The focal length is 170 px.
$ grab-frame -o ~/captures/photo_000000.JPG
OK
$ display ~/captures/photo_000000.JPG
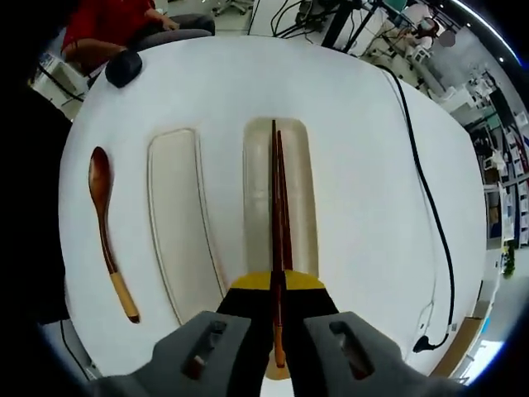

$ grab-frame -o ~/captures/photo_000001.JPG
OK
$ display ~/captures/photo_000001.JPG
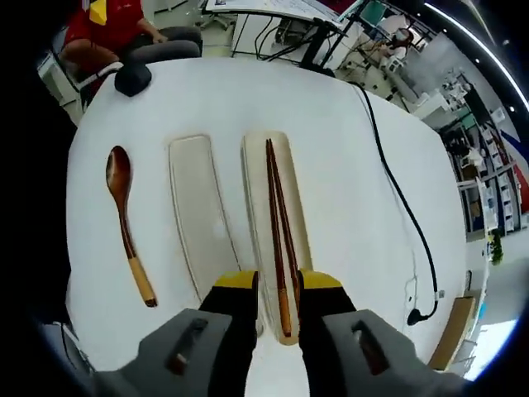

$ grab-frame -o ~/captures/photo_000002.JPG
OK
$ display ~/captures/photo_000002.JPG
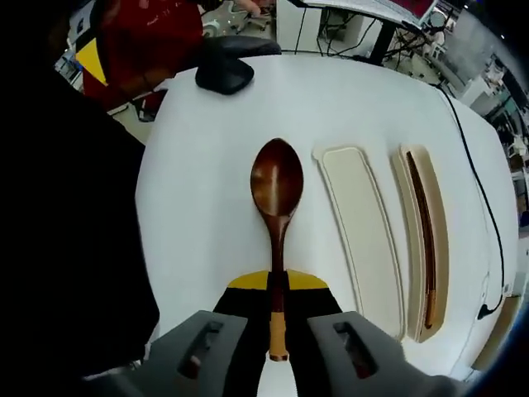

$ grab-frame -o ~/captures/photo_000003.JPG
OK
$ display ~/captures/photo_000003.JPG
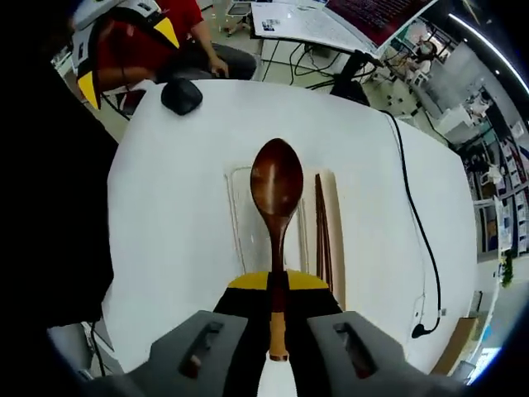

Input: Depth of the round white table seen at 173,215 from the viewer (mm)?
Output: about 199mm
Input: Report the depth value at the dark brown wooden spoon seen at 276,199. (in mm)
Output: about 128mm
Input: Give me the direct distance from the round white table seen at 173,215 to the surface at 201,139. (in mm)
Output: about 119mm
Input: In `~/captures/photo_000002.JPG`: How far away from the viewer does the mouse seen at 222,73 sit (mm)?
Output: about 186mm
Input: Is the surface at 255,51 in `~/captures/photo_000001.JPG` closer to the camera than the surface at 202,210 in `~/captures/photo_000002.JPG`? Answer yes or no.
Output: no
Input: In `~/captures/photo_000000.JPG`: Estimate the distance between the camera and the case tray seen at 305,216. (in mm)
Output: about 144mm
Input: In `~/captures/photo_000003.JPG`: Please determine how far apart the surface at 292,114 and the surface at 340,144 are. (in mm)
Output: about 99mm
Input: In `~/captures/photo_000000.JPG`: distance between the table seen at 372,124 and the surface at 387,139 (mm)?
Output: about 29mm
